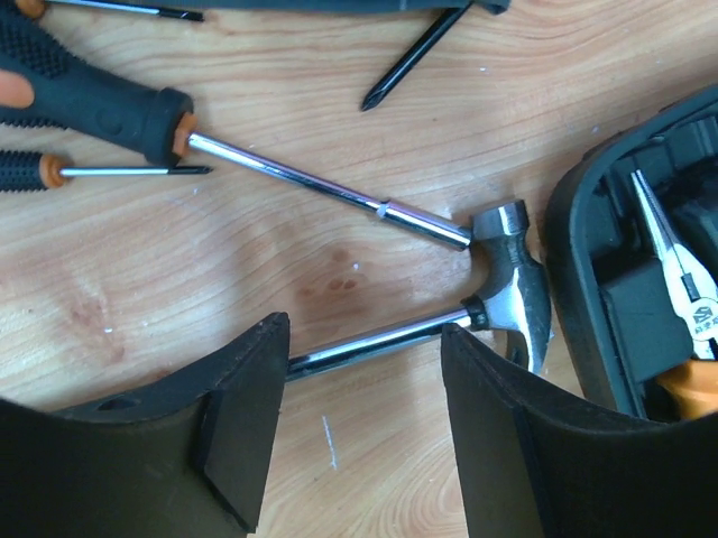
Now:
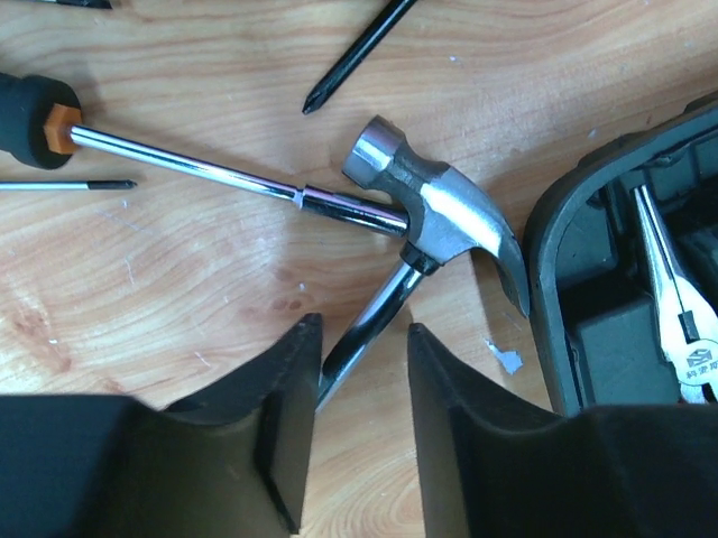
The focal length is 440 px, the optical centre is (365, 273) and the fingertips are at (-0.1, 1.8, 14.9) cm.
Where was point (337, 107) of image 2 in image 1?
[389, 106]
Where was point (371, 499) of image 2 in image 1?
[419, 486]
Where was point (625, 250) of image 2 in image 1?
[627, 229]
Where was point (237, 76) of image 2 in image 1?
[305, 80]
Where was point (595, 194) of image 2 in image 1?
[599, 182]
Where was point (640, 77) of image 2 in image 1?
[626, 86]
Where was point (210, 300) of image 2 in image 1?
[269, 283]
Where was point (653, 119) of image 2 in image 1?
[640, 118]
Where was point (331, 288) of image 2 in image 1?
[384, 267]
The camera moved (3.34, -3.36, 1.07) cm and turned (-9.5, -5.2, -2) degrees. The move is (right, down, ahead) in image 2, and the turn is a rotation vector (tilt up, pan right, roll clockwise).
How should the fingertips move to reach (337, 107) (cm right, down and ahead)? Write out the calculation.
In image 1: (389, 106)
Lens distortion: small
Corrected for the turn = (389, 106) rotated by (9.5, 5.2, 2) degrees = (441, 16)
Disparity in x = 441 − 337 = 104 px
Pixels from centre = 441 − 365 = 76 px
Depth = (focal length × move right − pixels from centre × move ahead) ÷ disparity = (440 × 3.34 − 76 × 1.07) ÷ 104 = (1469.6 − 81.32) ÷ 104 = 1388.28 ÷ 104 = 13.3 cm
Right of the camera = (x − centre x) × depth ÷ focal length = (337 − 365) × 13.3 ÷ 440 = -0.8 cm
Down from the camera = (y − centre y) × depth ÷ focal length = (107 − 273) × 13.3 ÷ 440 = -5.0 cm
Offset = (right, down, depth) − fingertips = (-0.8, -5.0, 13.3) − (-0.1, 1.8, 14.9) = (-0.7, -6.8, -1.6) cm
Between the fingers? no
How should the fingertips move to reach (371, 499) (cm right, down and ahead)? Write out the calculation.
In image 1: (419, 486)
Lens distortion: small
Corrected for the turn = (419, 486) rotated by (9.5, 5.2, 2) degrees = (450, 406)
Disparity in y = 406 − 499 = -93 px
Pixels from centre = 406 − 273 = 133 px
Depth = (focal length × move down − pixels from centre × move ahead) ÷ disparity = (440 × (-3.36) − 133 × 1.07) ÷ (-93) = (-1478.4 − 142.31) ÷ (-93) = -1620.71 ÷ (-93) = 17.4 cm
Right of the camera ≈ 0.2 cm
Down from the camera ≈ 9.1 cm
Offset = (right, down, depth) − fingertips = (0.2, 9.1, 17.4) − (-0.1, 1.8, 14.9) = (0.3, 7.3, 2.5) cm
Between the fingers? no
